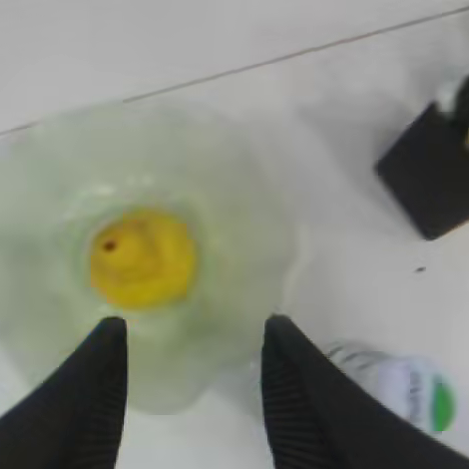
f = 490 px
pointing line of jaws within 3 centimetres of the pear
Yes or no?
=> No.
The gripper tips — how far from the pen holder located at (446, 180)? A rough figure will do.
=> About 28 centimetres.
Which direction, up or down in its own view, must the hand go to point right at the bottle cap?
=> Down.
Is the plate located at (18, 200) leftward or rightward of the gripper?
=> Left.
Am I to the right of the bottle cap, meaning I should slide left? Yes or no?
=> No.
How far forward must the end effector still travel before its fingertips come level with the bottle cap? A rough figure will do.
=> About 5 centimetres.
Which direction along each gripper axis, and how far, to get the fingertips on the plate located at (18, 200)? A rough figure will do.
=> 12 centimetres left, 3 centimetres down and 22 centimetres forward.
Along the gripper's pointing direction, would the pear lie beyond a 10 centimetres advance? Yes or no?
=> Yes.
